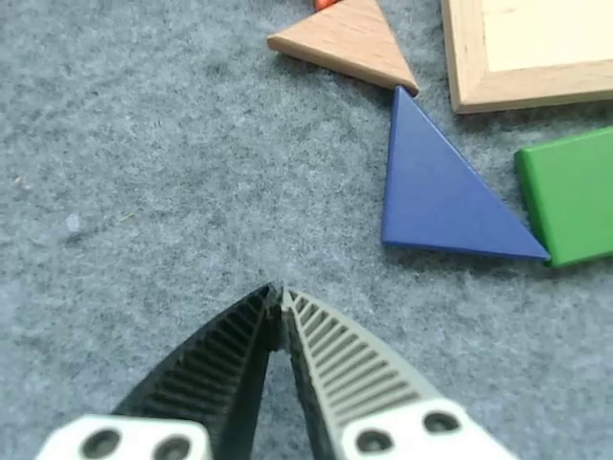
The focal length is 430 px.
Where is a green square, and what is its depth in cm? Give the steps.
Location: (574, 195)
Opposite edges: (561, 138), (586, 259)
Size in pixels = sqrt((586 - 561)^2 + (259 - 138)^2) = 124 px
Actual size ≈ 3.4 cm
Depth = focal length * actual size / size in pixels = 430 * 3.4 / 124 = 11.8 cm
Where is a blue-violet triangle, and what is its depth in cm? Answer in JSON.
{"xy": [436, 196], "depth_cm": 12.2}
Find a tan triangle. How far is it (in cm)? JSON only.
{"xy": [347, 43], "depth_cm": 12.7}
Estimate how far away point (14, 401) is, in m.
0.135
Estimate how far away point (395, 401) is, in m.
0.081
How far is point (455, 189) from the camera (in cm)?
12.2
